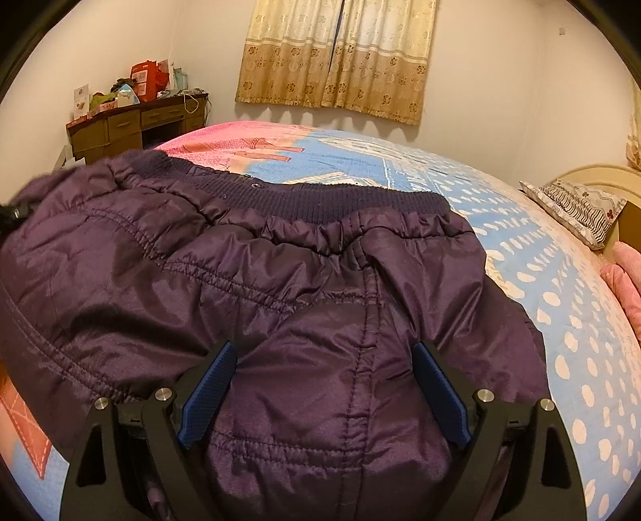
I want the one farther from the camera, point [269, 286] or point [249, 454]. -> Point [269, 286]
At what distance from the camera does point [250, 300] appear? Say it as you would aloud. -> Thirteen centimetres
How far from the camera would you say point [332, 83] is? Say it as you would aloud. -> One hundred forty centimetres
